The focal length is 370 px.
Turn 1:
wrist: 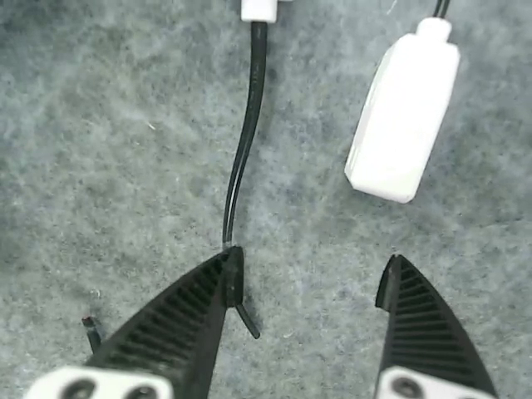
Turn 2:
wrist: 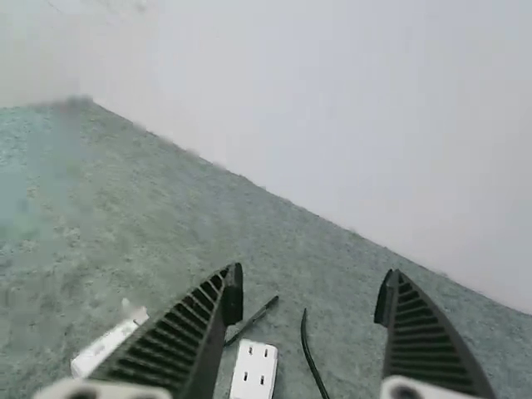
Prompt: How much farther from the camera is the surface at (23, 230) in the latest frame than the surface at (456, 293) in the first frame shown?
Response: 0.20 m

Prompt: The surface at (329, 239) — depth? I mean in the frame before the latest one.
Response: about 0.16 m

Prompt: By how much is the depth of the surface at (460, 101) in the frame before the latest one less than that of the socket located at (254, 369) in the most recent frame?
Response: 0.12 m

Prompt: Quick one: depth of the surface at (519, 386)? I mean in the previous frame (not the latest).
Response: about 0.18 m

